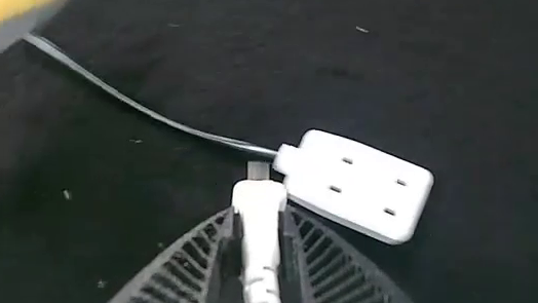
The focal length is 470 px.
Say which is more distant from the camera: the white two-prong plug or the white outlet block. white outlet block
Measure the width of the white outlet block from the image. Report lengths in cm. Leave out the unit. 3.1
how big is the white outlet block lengthwise
Report lengths in cm. Leave out the unit. 5.8
